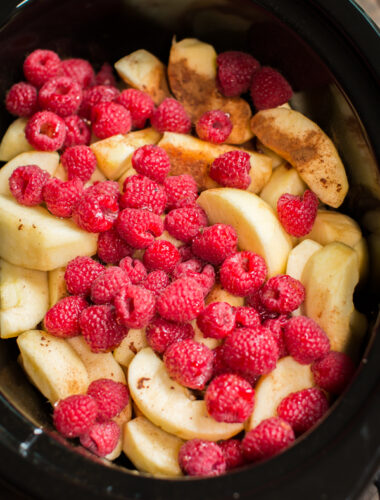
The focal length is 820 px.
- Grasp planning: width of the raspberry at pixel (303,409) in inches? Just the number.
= 0.8
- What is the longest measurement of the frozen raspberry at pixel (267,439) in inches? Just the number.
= 0.9
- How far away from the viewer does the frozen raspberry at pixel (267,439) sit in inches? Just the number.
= 13.7
